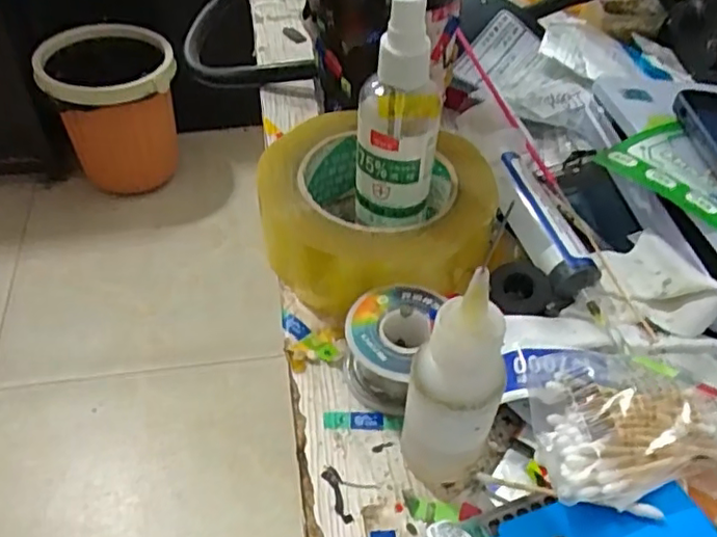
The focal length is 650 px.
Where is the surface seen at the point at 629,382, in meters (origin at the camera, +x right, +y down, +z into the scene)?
(0.108, 0.046, 0.255)

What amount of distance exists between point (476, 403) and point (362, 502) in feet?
0.249

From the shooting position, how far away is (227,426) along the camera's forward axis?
3.660 feet

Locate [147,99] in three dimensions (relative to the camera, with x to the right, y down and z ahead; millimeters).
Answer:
(-426, -341, 1325)

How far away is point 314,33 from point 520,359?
23.2cm

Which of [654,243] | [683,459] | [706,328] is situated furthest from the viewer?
[654,243]

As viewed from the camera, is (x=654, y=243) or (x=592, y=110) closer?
(x=654, y=243)

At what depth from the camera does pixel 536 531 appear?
0.800ft

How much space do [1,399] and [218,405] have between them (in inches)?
14.77

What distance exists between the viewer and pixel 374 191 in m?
0.326

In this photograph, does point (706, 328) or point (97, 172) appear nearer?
point (706, 328)

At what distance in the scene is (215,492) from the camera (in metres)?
1.003

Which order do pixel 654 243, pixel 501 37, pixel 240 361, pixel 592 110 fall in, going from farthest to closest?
pixel 240 361, pixel 501 37, pixel 592 110, pixel 654 243

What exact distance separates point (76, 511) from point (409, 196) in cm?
90.6

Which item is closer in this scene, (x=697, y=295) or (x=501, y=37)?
(x=697, y=295)

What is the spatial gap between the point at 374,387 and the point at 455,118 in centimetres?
22.6

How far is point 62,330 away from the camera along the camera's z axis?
1.246 metres

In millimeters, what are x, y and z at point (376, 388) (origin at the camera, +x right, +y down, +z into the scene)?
(9, 56, 297)

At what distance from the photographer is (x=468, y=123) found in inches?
17.56

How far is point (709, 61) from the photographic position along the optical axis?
1.542ft

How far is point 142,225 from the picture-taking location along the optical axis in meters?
1.451

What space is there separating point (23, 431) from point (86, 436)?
10.8cm

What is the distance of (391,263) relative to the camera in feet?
1.037
